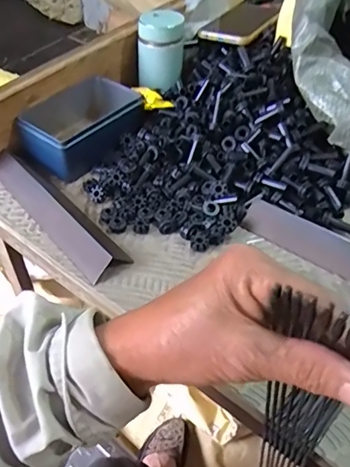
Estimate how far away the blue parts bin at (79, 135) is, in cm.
62.9
